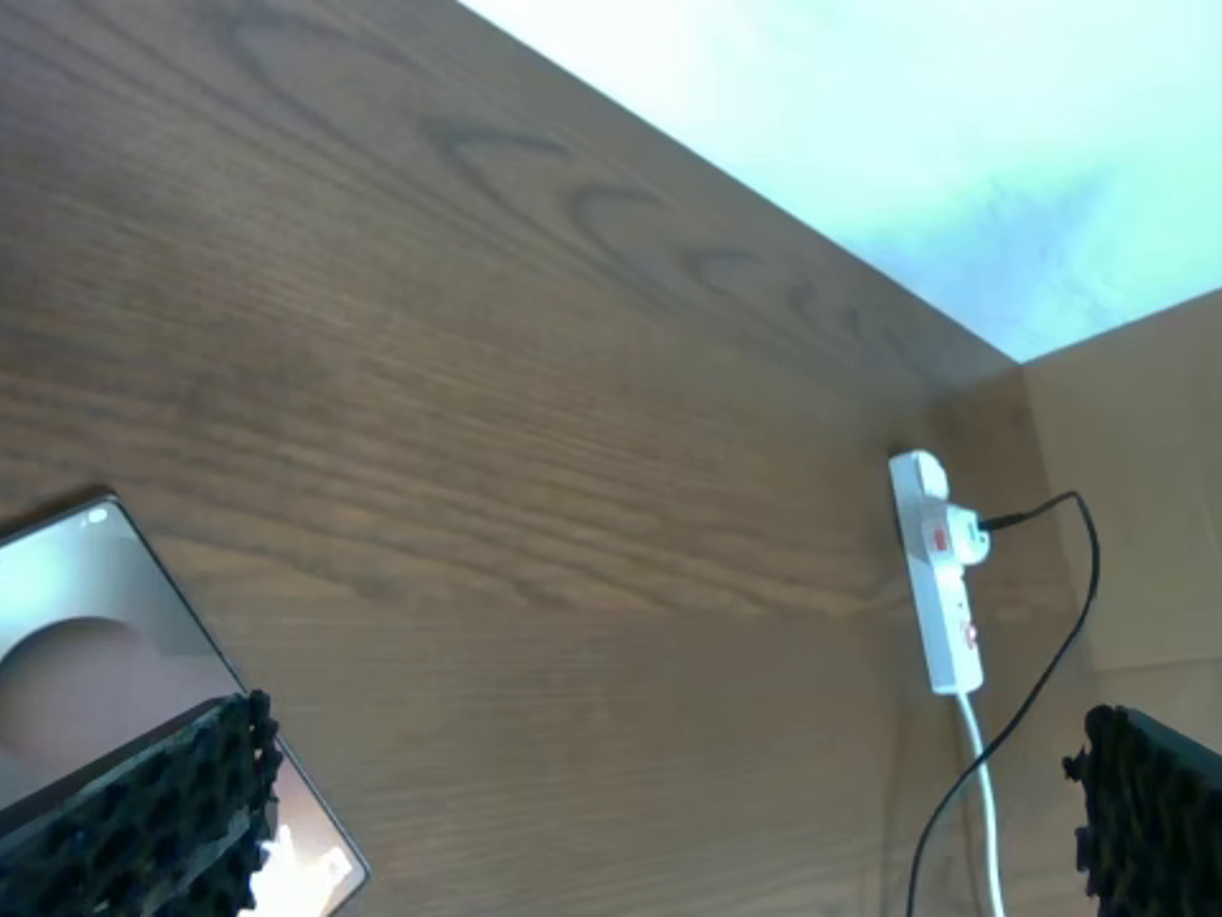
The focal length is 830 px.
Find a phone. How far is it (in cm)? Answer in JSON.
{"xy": [47, 650], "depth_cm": 25.0}
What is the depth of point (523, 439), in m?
0.428
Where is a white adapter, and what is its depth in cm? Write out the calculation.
Pixel: (948, 543)
Endpoints: (929, 454), (974, 689)
Apparent size = sqrt((974 - 929)**2 + (689 - 454)**2) = 239 px
Real size ~ 20.4 cm
Distance = focal length * real size / apparent size = 830 * 20.4 / 239 = 70.8 cm
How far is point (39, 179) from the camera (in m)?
0.291
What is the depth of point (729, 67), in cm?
56.6
